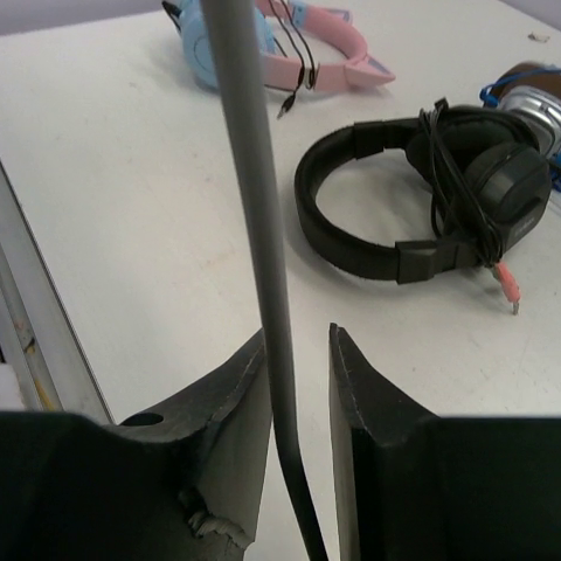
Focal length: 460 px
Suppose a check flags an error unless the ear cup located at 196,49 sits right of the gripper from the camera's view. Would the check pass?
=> No.
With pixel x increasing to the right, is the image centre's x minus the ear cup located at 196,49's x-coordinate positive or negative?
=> Positive.
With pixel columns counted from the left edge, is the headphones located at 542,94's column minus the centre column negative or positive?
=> Positive.
